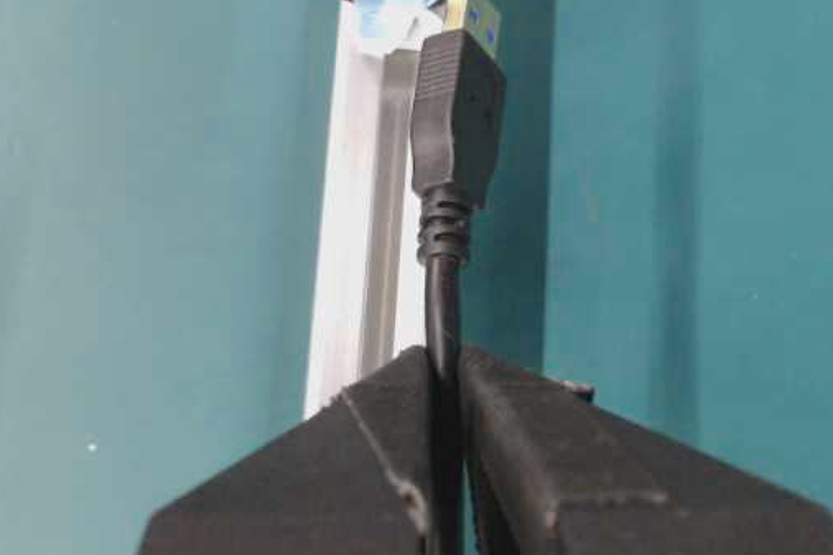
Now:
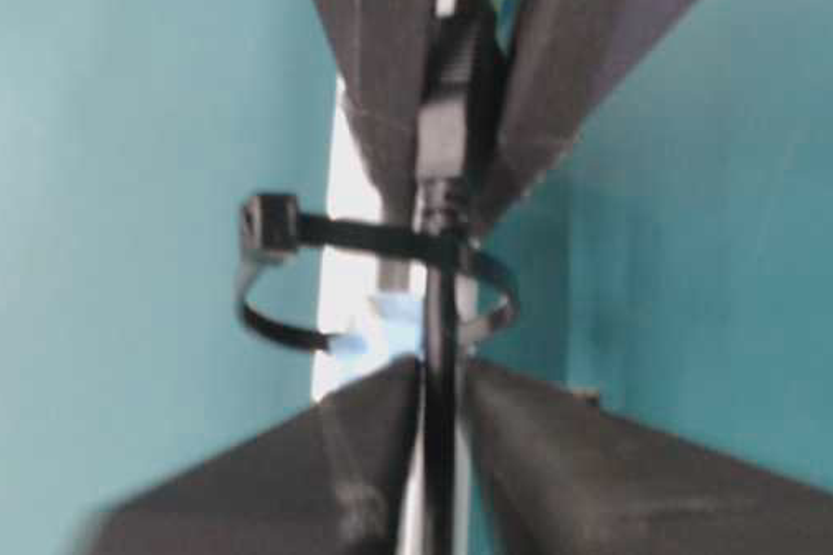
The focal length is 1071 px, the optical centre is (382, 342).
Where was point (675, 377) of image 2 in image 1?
[644, 69]
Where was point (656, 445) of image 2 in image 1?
on the gripper
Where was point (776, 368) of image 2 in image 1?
[730, 61]
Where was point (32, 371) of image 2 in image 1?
[95, 64]
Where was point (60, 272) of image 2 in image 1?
out of view
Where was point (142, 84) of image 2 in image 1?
out of view
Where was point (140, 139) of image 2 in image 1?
out of view
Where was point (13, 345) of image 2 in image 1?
[79, 43]
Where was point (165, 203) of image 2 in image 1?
out of view
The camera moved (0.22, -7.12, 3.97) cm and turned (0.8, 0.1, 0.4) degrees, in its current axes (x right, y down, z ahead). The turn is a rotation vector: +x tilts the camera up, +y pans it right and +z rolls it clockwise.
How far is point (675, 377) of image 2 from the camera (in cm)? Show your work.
Same point in image 1: (644, 69)
Lens distortion: small
With the camera's turn undone = (644, 69) rotated by (-0.8, -0.1, -0.4) degrees = (639, 83)
Shift in y = 83 − 377 = -294 px
Pixels from centre = 83 − 342 = -259 px
Depth = (focal length × move down − pixels from centre × move ahead) ÷ shift = (1071 × (-7.12) − (-259) × 3.97) ÷ (-294) = (-7625.52 − (-1028.23)) ÷ (-294) = -6597.29 ÷ (-294) = 22.4 cm
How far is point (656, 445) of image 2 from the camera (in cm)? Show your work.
Same point in image 1: it moves with the camera, so can't triangulate
Depth by eye ≈ 9.8 cm
